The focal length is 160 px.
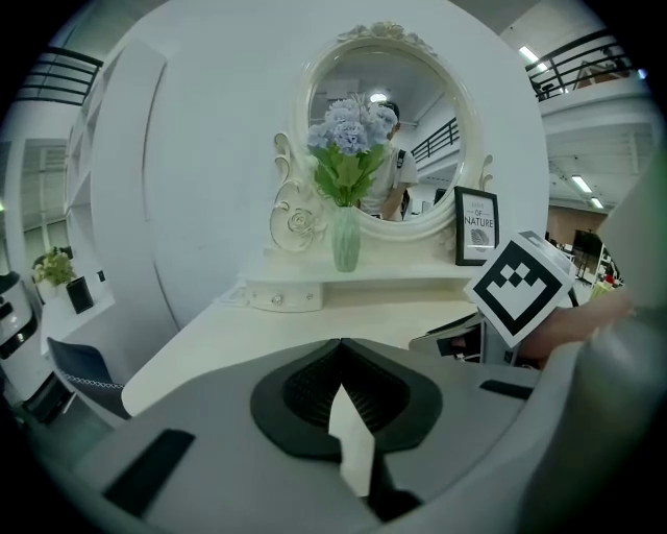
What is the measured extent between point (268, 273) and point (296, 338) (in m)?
0.150

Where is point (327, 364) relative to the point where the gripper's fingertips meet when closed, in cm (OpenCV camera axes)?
(-1.3, 0.5, -2.6)

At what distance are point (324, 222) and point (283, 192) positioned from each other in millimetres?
129

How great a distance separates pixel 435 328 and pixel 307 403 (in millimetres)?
298

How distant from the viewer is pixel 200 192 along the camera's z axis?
1.294 feet

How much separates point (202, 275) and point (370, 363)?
2.150 feet

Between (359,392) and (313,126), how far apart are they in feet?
1.087

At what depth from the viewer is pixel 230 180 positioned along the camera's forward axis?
386 mm

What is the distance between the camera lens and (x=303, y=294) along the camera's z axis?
0.321 meters

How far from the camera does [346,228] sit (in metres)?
0.283

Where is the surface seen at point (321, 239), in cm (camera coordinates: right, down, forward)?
(-3.8, -6.6, 40.2)

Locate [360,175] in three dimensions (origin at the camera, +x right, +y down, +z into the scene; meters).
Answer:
(0.039, -0.146, 0.236)

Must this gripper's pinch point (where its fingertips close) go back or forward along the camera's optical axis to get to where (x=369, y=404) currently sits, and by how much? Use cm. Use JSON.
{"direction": "back", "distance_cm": 3.5}

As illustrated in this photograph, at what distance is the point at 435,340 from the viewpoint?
152 mm

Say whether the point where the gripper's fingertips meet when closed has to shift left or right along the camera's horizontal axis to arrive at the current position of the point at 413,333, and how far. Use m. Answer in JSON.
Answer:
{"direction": "right", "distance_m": 0.136}

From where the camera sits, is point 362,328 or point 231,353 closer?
point 231,353

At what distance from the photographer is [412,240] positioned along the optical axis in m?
0.389

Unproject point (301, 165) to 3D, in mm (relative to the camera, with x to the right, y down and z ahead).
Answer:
(-81, -235, 331)

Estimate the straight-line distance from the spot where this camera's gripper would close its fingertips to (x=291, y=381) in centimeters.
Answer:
5.8

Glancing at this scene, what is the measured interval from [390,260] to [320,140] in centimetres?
32.0

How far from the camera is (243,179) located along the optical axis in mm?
385

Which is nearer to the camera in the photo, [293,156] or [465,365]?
[465,365]

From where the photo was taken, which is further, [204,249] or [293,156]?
[204,249]

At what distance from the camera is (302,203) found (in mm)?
375

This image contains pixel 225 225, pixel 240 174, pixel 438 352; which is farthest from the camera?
pixel 225 225

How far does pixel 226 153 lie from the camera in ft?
1.171

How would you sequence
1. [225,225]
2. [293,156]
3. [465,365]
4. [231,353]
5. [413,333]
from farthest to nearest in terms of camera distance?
[225,225] → [293,156] → [413,333] → [231,353] → [465,365]
